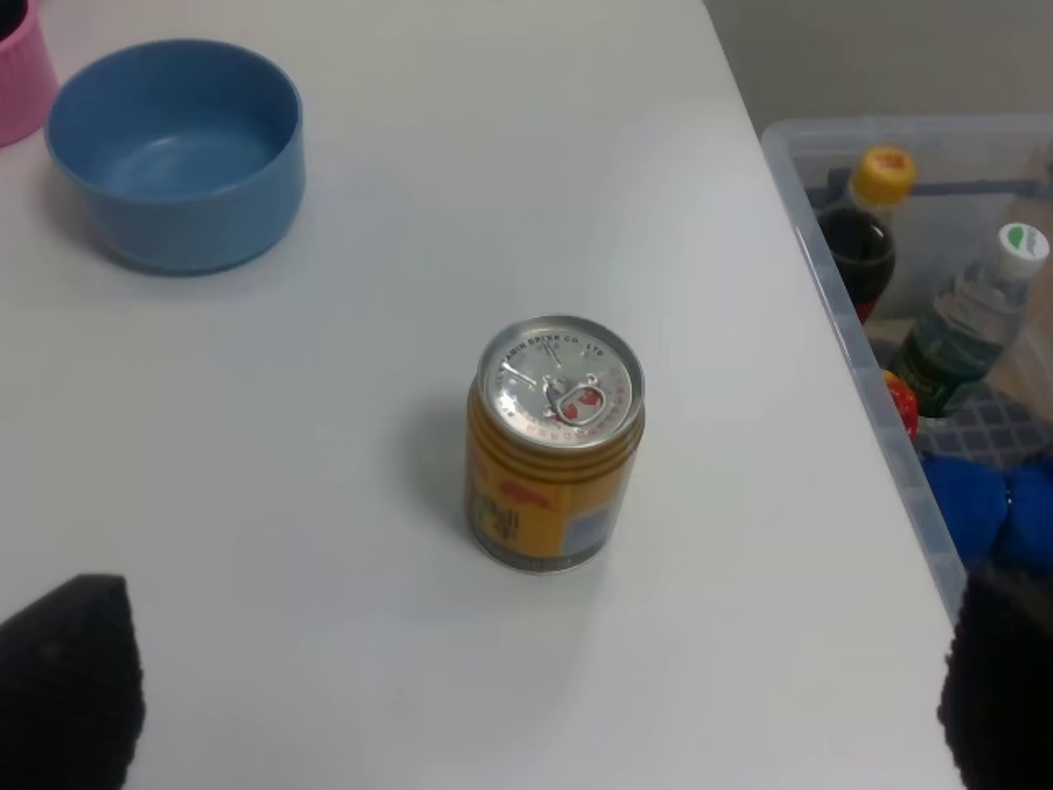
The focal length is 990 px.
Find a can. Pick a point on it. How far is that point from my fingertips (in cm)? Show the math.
Where the fingertips would meet: at (561, 655), depth ≈ 12.0 cm
Can: at (556, 387), depth ≈ 34.8 cm
Forward = object depth − fingertip depth = 34.8 − 12.0 = 22.8 cm
Right of the fingertips ≈ 0.7 cm
Down from the fingertips ≈ -3.5 cm
Straight-line distance = √(forward² + right² + down²) = √(22.8² + 0.7² + (-3.5)²) = 23.1 cm
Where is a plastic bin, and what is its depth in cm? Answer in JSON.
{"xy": [984, 165], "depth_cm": 60.6}
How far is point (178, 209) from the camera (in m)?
0.44
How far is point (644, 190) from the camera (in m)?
0.54
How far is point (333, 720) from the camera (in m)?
0.36
